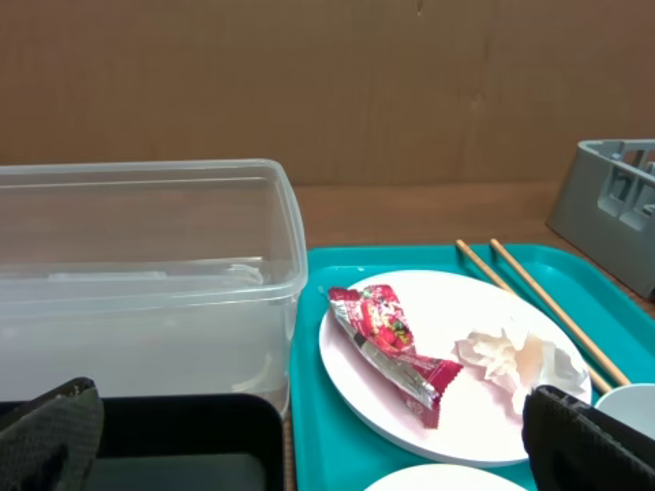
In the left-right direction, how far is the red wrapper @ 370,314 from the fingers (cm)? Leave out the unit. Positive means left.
-4.3
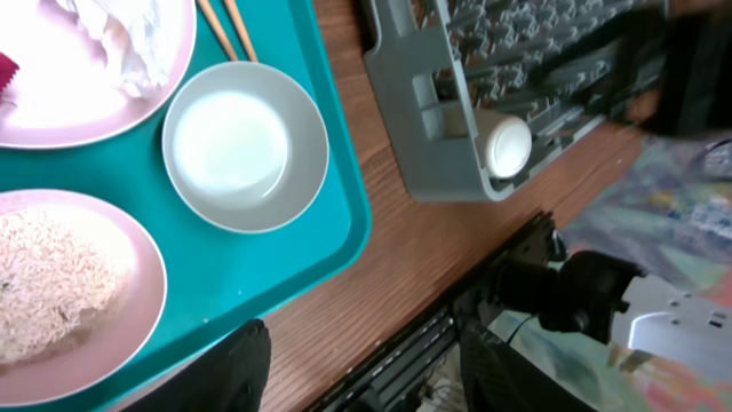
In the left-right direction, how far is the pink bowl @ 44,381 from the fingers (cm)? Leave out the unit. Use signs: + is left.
19.6
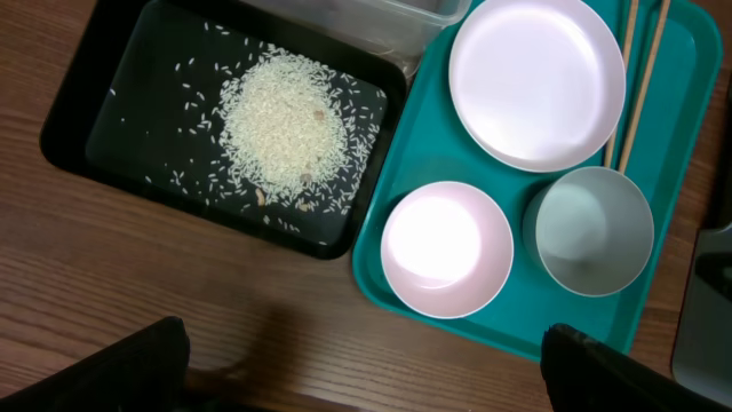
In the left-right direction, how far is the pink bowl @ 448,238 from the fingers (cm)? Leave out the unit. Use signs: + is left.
-8.1
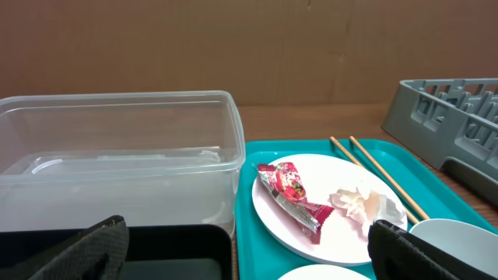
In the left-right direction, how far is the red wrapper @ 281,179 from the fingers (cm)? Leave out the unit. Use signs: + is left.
-4.4
